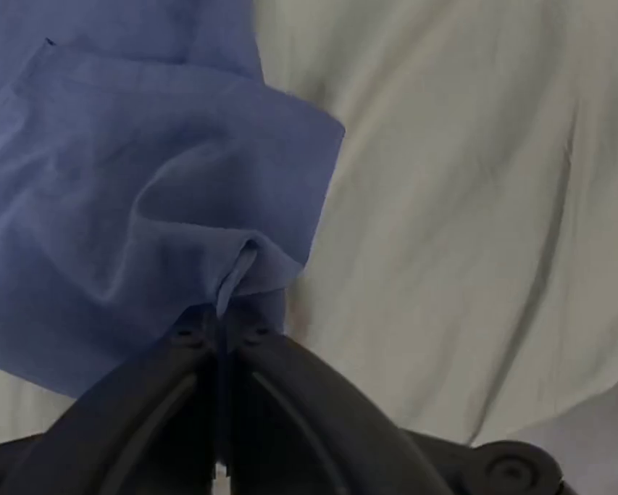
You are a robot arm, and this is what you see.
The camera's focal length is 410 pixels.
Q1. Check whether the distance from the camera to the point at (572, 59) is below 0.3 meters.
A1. Yes.

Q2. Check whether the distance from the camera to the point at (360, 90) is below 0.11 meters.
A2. No.

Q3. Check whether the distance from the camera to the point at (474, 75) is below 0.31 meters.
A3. Yes.

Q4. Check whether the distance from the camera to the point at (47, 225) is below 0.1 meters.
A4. No.

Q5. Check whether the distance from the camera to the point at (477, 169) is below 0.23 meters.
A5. Yes.

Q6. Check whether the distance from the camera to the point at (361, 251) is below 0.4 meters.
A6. Yes.

